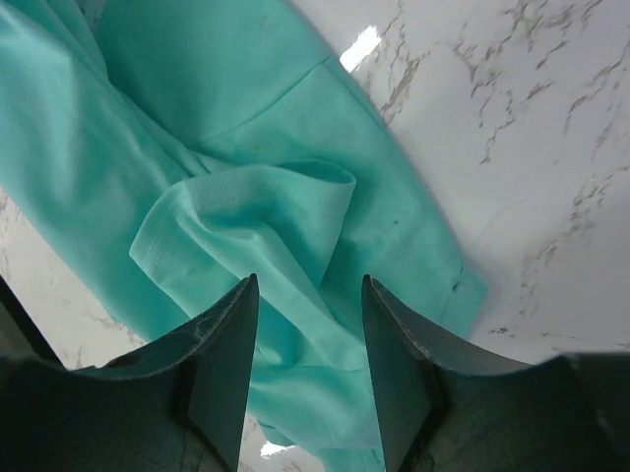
depth from camera for the teal t-shirt at pixel <225, 197>
A rough figure will do. Tell me briefly.
Answer: 188 mm or so.
depth from camera for the surface at <335, 417>
A rough figure will do. Tell me briefly.
Answer: 194 mm or so.
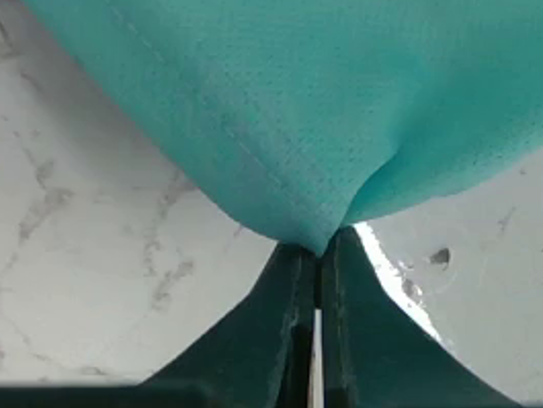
depth from camera for the surface at <257, 169>
A rough figure will do. Tell me briefly.
Answer: 151 mm or so.
depth from camera for the surface at <101, 337>
A rough figure will do. Tell me briefly.
Answer: 195 mm or so.
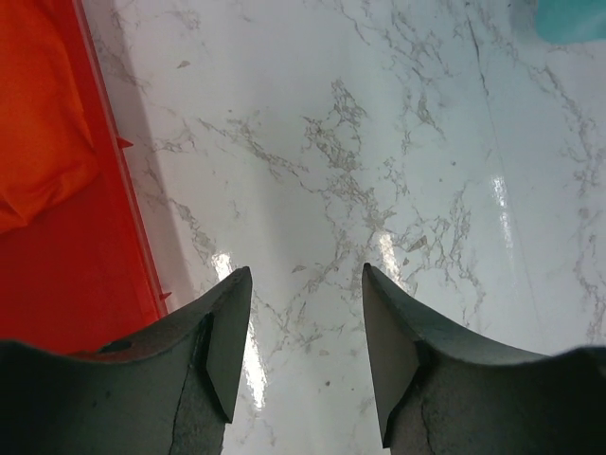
depth from camera for the orange t-shirt at pixel <42, 142>
A rough figure will do. Tell me briefly.
Answer: 310 mm or so.
depth from camera for the surface at <186, 274>
A rough figure will do. Tell me briefly.
Answer: 366 mm or so.
